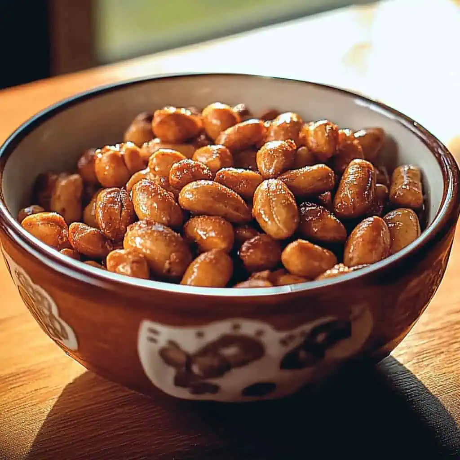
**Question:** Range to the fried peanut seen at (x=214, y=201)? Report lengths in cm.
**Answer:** 26.3 centimeters from the camera.

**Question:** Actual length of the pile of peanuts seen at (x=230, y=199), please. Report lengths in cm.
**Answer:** Probably 9.9 centimeters.

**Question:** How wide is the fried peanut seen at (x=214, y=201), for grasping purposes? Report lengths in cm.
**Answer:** About 0.8 centimeters, judging by the image.

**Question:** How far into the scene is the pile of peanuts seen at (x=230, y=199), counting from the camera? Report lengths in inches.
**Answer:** 10.5 inches or so.

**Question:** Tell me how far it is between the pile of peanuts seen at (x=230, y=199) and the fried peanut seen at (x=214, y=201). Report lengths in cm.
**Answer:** Approximately 0.6 centimeters.

